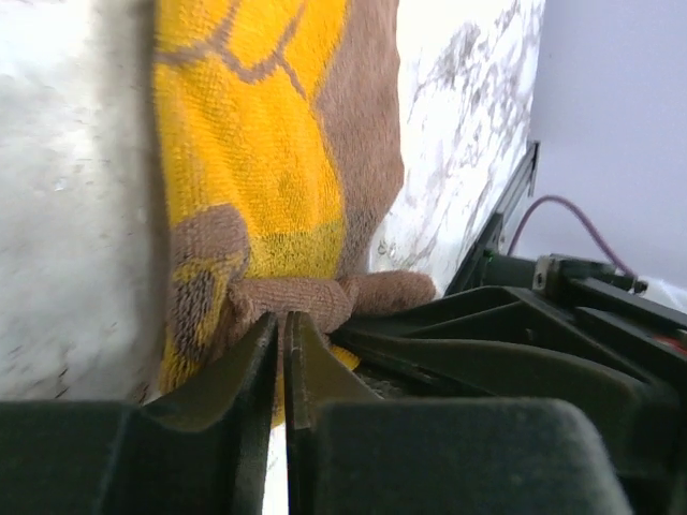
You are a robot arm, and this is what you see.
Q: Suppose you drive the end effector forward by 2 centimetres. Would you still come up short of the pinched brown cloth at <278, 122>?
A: Yes.
